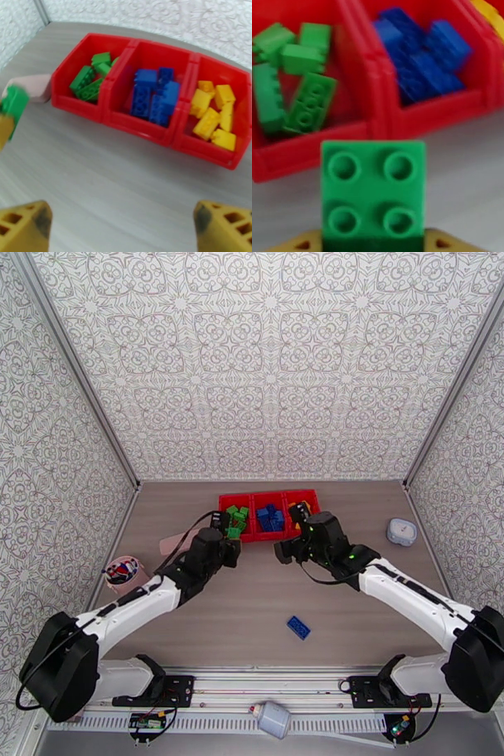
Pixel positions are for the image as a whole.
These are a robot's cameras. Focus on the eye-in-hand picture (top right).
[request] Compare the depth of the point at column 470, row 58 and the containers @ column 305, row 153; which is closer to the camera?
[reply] the containers @ column 305, row 153
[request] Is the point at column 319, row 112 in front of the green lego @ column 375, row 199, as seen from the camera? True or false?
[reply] false
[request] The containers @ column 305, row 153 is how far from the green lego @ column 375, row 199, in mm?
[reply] roughly 153 mm
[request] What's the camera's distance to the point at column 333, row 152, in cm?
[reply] roughly 8.7 cm
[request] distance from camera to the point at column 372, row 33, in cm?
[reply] roughly 23.8 cm
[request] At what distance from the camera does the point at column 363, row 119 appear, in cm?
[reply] roughly 26.9 cm
